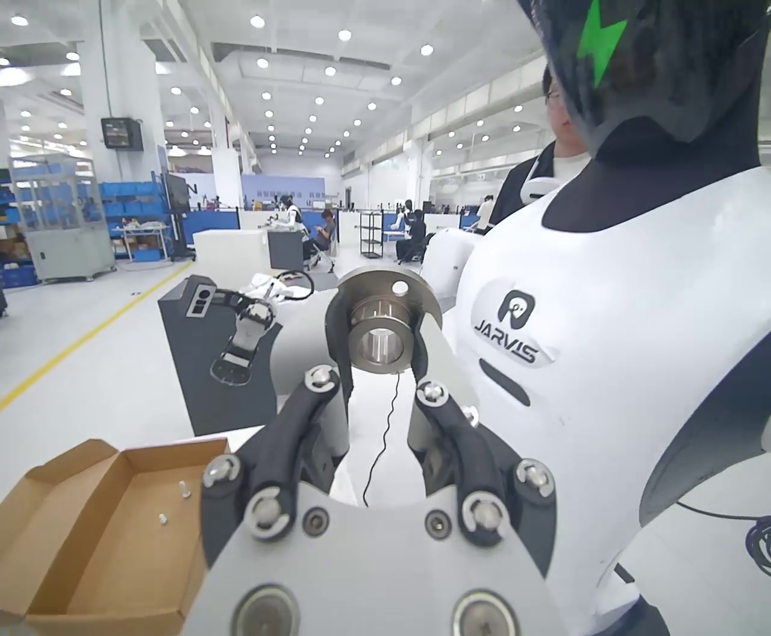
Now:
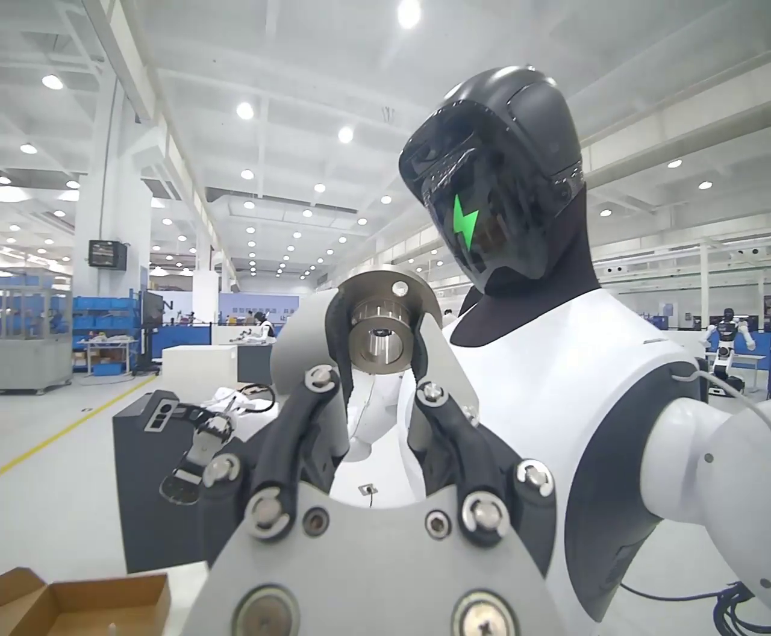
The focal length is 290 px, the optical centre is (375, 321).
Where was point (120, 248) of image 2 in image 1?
[133, 126]
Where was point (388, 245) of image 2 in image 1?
[425, 113]
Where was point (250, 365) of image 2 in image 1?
[281, 253]
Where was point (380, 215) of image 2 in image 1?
[419, 72]
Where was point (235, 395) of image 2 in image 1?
[272, 281]
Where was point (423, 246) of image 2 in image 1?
[468, 114]
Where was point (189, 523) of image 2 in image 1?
[241, 392]
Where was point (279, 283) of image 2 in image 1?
[303, 163]
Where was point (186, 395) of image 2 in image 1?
[223, 280]
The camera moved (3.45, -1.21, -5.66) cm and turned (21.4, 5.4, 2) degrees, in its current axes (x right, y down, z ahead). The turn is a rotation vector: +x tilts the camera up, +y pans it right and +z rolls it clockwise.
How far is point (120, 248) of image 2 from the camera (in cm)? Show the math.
Match in image 1: (133, 126)
Lens distortion: too large to triangulate
Estimated depth: about 479.8 cm
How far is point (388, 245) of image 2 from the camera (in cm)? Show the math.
Match in image 1: (425, 113)
Lens distortion: small
Corrected for the turn = (425, 113) rotated by (-21.4, -5.4, -2) degrees = (387, 248)
Shift in y = 248 - 245 = 3 px, too small to triangulate
Estimated depth: about 881.6 cm
